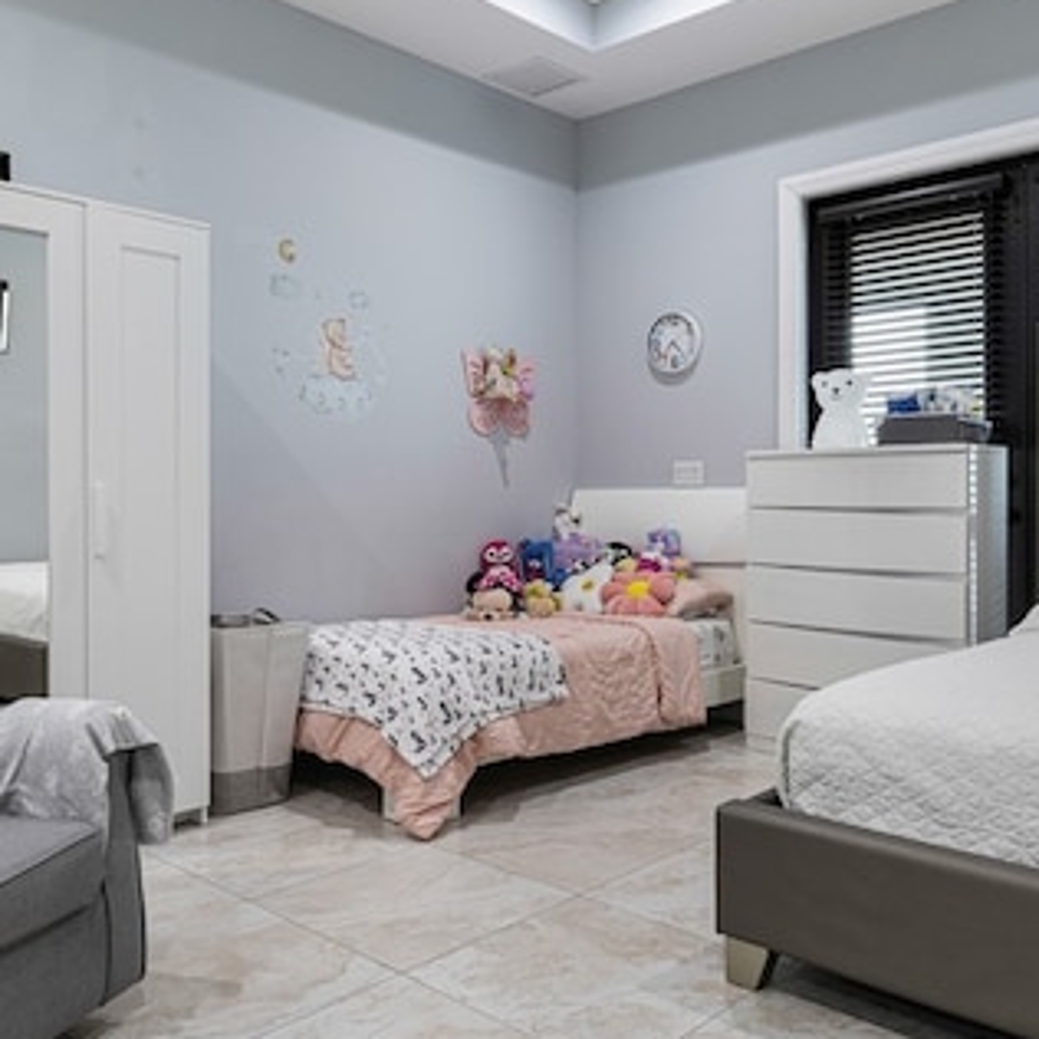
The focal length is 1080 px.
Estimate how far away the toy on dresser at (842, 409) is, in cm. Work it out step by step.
Opposite edges: (841, 368), (841, 450)
Actual span ~ 32.0 cm
Apparent span = 450 - 368 = 82 px
Distance from the camera = focal length * actual span / apparent span = 1080 * 32.0 / 82 = 421.5 cm
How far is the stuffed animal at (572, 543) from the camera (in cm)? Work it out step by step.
Opposite edges: (571, 502), (571, 577)
Actual span ~ 33.4 cm
Apparent span = 577 - 502 = 75 px
Distance from the camera = focal length * actual span / apparent span = 1080 * 33.4 / 75 = 481.0 cm
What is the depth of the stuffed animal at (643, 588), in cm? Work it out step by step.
Opposite edges: (600, 588), (677, 588)
Actual span ~ 31.4 cm
Apparent span = 677 - 600 = 77 px
Distance from the camera = focal length * actual span / apparent span = 1080 * 31.4 / 77 = 440.4 cm
